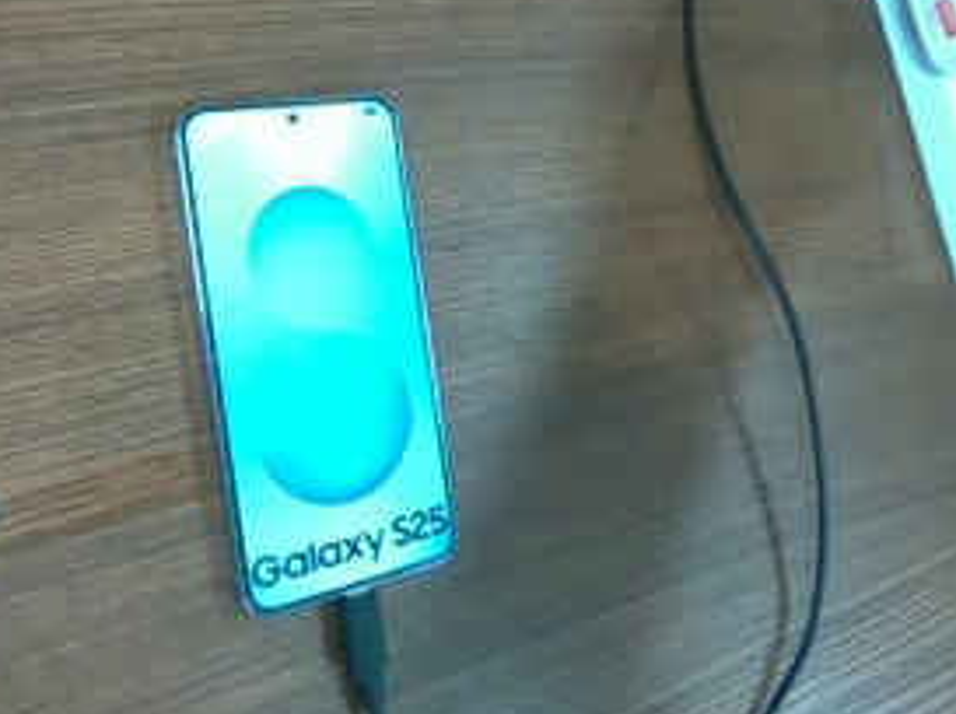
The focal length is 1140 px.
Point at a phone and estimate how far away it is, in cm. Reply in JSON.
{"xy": [292, 166], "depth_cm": 33.5}
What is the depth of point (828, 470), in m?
0.462
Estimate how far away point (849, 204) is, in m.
0.485
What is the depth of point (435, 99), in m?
0.375
